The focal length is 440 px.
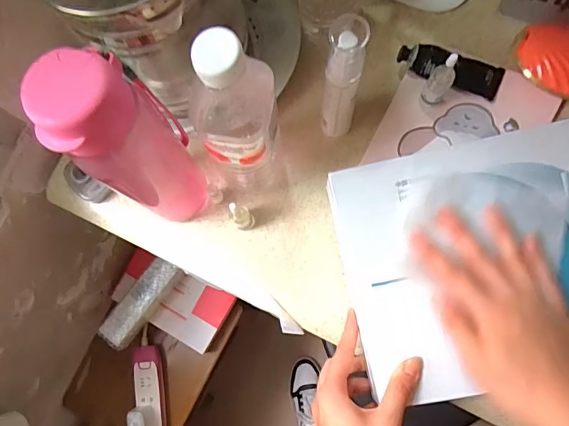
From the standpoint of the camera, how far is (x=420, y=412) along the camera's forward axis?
2.566 feet

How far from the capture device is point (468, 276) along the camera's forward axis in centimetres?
38.8

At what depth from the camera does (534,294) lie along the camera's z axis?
1.245ft

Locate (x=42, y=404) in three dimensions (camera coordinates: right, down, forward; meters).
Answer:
(-0.435, 0.344, 0.720)

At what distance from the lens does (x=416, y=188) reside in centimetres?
41.7

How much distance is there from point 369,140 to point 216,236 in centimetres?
19.1

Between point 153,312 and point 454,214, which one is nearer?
point 454,214

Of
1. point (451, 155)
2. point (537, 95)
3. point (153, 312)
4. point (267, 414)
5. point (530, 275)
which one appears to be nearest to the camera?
point (530, 275)

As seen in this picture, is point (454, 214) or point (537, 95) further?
point (537, 95)

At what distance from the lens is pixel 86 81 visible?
26.0cm

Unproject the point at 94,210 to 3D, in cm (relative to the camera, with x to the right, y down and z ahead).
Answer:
(-22.0, -0.2, 49.1)

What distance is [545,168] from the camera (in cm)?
42.0

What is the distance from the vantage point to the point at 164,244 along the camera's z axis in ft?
1.630

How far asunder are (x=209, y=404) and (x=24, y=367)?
0.564 metres

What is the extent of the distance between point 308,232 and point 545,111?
257 mm

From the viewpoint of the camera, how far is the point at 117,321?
72.3 cm

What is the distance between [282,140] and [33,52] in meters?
0.263

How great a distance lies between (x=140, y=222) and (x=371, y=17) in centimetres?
33.9

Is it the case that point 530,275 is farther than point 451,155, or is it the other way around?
point 451,155

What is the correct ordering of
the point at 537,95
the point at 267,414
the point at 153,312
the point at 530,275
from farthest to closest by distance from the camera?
the point at 267,414
the point at 153,312
the point at 537,95
the point at 530,275

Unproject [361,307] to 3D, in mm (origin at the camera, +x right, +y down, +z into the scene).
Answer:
(72, 91, 423)

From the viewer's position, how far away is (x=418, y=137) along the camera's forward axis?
1.572ft

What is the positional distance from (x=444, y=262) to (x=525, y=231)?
7.4 cm
